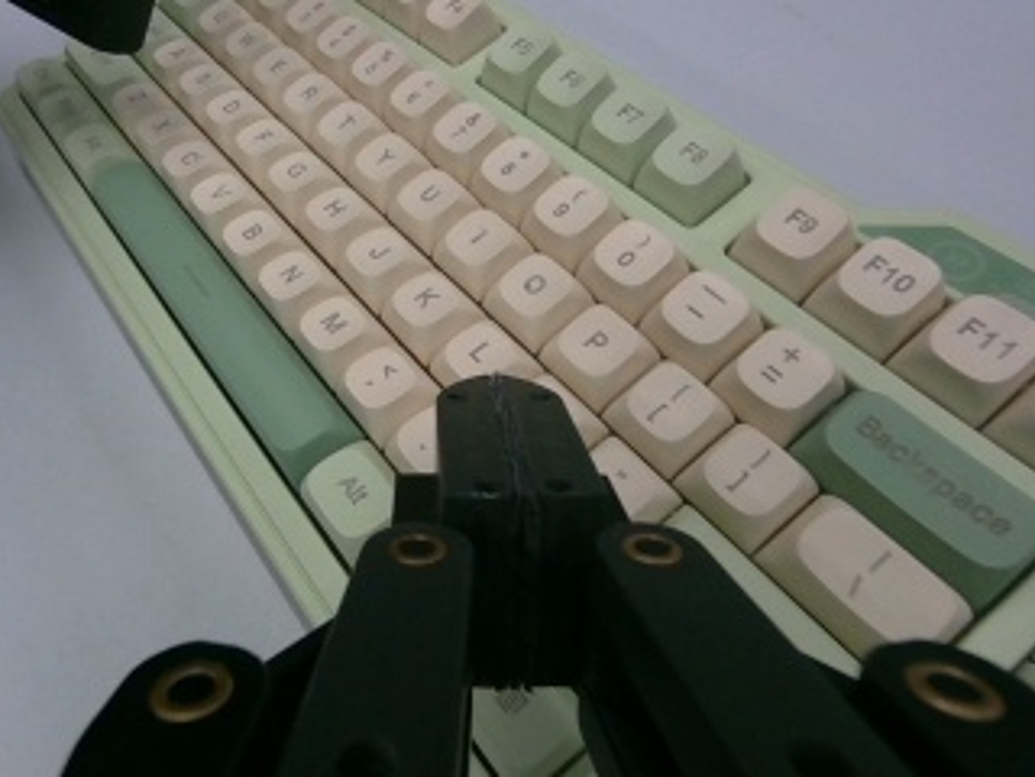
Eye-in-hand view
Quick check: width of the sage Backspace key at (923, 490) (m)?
0.018m
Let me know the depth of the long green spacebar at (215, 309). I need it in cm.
16.4cm
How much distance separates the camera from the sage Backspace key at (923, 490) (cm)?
11.5cm
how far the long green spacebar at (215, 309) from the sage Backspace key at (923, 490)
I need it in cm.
14.5cm
